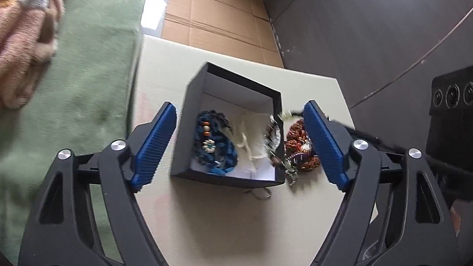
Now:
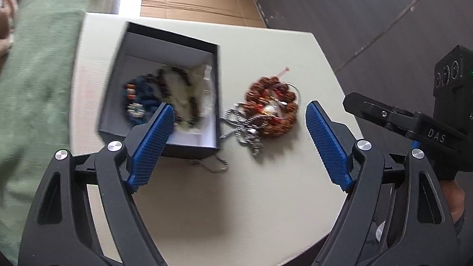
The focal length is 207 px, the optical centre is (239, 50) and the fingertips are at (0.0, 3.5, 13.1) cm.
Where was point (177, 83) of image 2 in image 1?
[239, 122]
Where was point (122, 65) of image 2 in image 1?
[199, 103]
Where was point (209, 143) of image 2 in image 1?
[269, 178]
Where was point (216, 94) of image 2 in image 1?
[278, 140]
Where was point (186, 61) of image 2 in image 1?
[249, 102]
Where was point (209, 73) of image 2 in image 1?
[274, 118]
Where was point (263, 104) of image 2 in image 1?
[301, 142]
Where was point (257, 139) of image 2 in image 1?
[295, 172]
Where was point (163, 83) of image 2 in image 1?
[225, 120]
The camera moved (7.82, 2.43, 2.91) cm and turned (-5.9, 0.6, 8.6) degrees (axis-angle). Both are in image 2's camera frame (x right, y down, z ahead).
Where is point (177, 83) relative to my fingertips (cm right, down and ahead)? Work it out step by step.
Match in image 1: (239, 122)
Lens distortion: small
Without the rotation = (239, 122) rotated by (5.9, -0.6, -8.6) degrees = (246, 98)
Parallax in x = 246 - 177 = 69 px
Pixels from centre = 246 - 239 = 7 px
Depth = (focal length * move right - pixels from centre * move ahead) / parallax = (207 * 7.82 - 7 * 2.91) / 69 = (1618.74 - 20.37) / 69 = 1598.37 / 69 = 23.2 cm
Right of the camera: about -7.2 cm
Down from the camera: about 3.9 cm
Offset = (right, down, depth) - fingertips = (-7.2, 3.9, 23.2) - (0.0, 3.5, 13.1) = (-7.2, 0.4, 10.1) cm
Would closing now pinch that exact spot? no
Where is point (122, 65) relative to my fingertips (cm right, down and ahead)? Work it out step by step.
Match in image 1: (199, 103)
Lens distortion: too large to triangulate
Depth: about 21.0 cm
Right of the camera: about -13.4 cm
Down from the camera: about 1.8 cm
Offset = (right, down, depth) - fingertips = (-13.4, 1.8, 21.0) - (0.0, 3.5, 13.1) = (-13.4, -1.7, 7.9) cm
Would closing now pinch that exact spot? no
